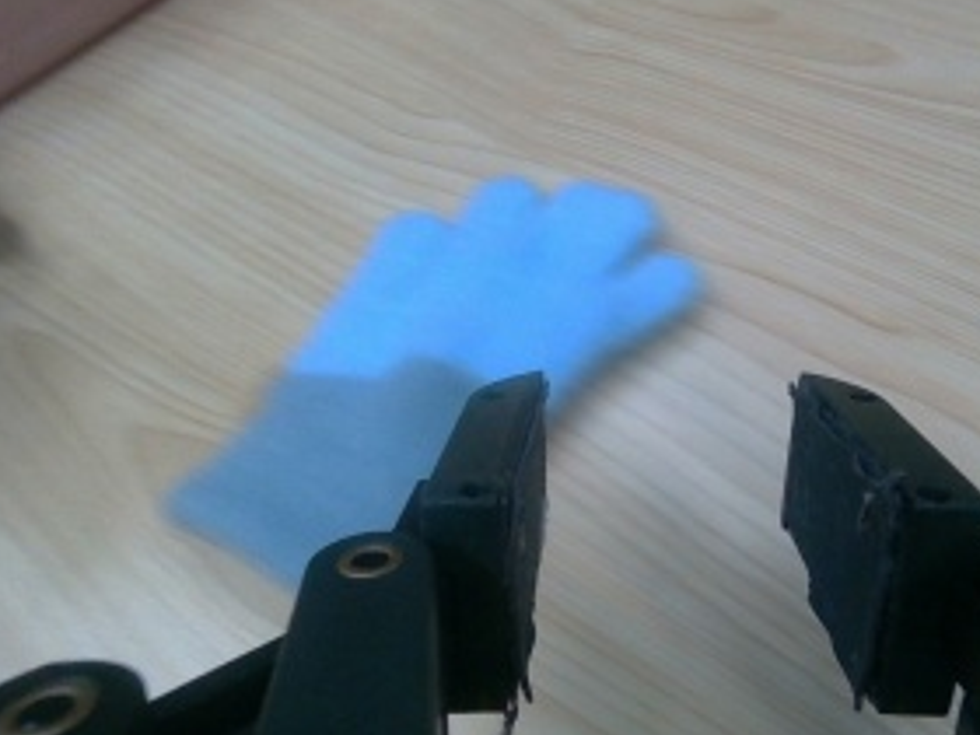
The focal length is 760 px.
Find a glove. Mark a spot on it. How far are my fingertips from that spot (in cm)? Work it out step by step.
Where the fingertips would meet: at (653, 449), depth: about 11.2 cm
Glove: at (467, 309), depth: about 18.8 cm
Forward = object depth - fingertip depth = 18.8 - 11.2 = 7.6 cm
Right of the fingertips: about -4.0 cm
Down from the fingertips: about -3.0 cm
Total distance = sqrt(forward^2 + right^2 + down^2) = sqrt(7.6^2 + (-4.0)^2 + (-3.0)^2) = 9.1 cm
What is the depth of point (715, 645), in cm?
15.4
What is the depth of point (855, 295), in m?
0.192
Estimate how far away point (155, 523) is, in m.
0.182
